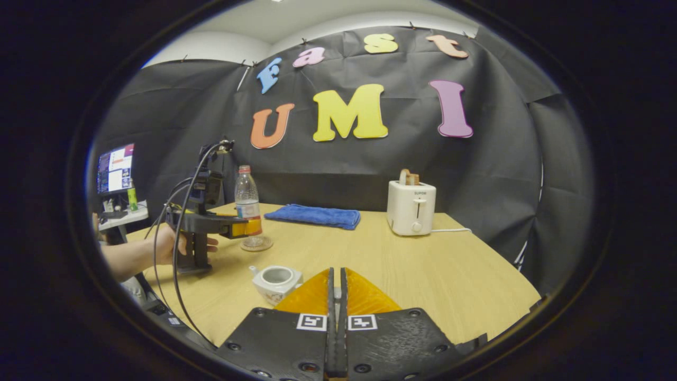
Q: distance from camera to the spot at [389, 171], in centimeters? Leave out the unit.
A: 64
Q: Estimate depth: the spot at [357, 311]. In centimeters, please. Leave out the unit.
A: 8
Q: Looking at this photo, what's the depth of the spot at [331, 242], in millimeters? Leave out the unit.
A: 429
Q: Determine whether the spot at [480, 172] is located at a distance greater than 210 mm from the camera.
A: Yes
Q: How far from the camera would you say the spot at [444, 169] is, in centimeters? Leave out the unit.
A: 56
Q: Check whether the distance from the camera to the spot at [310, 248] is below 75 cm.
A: Yes
